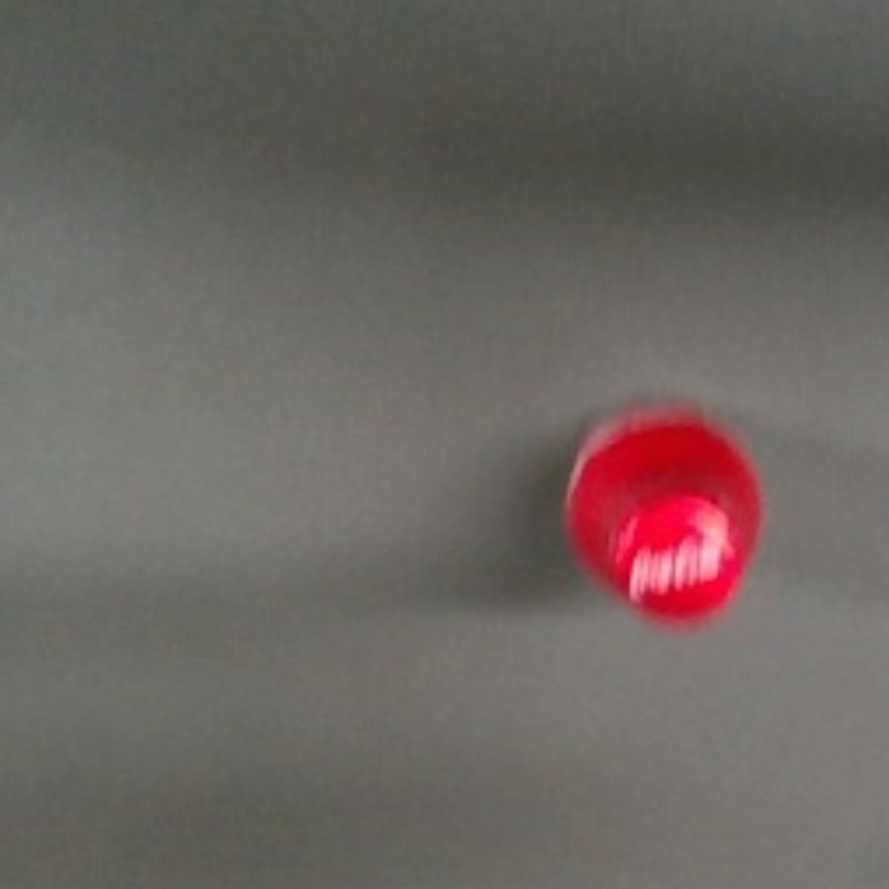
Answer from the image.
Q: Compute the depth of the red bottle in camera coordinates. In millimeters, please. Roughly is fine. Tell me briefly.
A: Somewhere near 282 mm.
